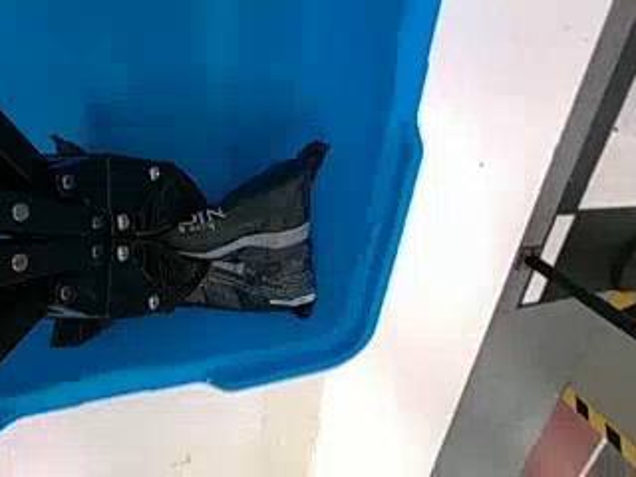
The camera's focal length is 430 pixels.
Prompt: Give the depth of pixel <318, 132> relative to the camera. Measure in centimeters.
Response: 21.2cm.

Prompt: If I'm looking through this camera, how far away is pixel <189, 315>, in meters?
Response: 0.213m.

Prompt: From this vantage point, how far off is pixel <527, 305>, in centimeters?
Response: 177.9cm.

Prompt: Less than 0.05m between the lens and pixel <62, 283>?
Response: Nope.

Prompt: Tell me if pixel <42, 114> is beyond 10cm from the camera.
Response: Yep.

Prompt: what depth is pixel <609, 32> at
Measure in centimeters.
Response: 123.9cm.

